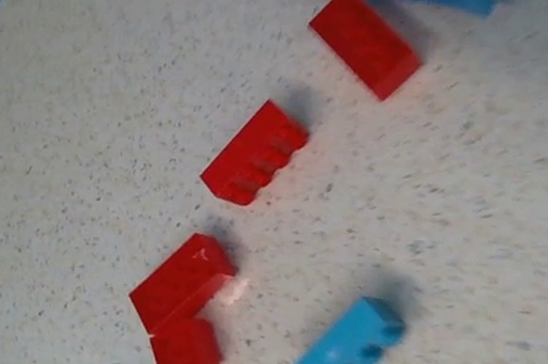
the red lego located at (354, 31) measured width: 1.2 inches
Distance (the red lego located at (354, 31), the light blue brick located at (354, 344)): 6.9 inches
